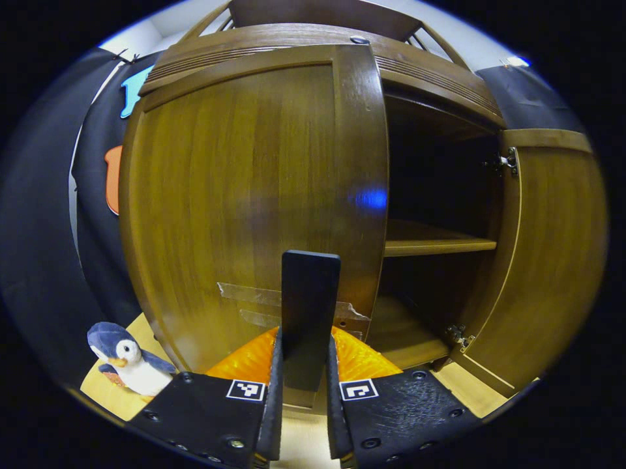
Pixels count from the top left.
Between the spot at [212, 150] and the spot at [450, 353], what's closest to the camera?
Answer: spot at [212, 150]
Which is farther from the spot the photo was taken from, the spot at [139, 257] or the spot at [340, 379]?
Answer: spot at [139, 257]
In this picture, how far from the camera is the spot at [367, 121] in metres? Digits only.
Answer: 0.119
